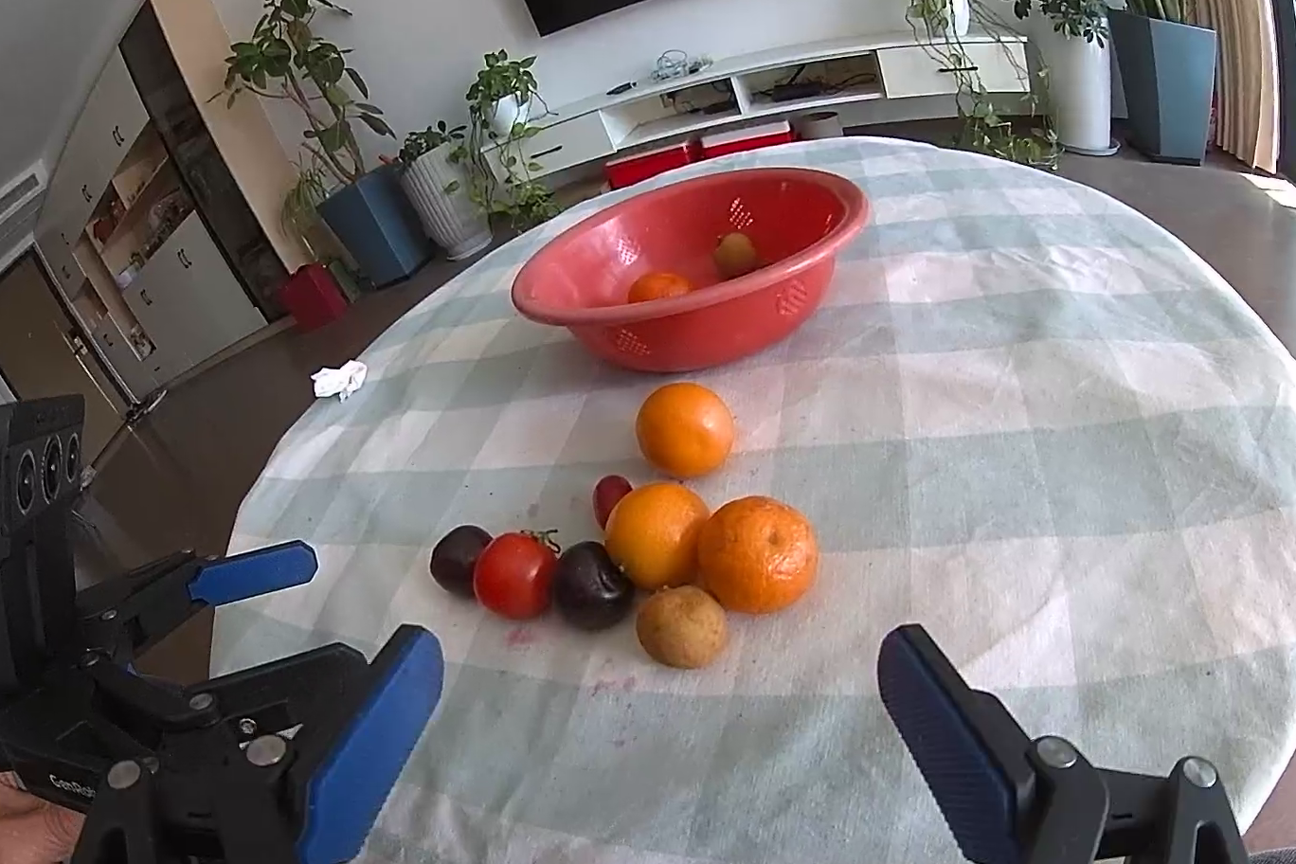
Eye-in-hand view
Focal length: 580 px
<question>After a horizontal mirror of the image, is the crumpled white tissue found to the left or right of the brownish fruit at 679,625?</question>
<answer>right</answer>
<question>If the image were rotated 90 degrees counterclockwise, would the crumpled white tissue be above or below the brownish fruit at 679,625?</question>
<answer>below</answer>
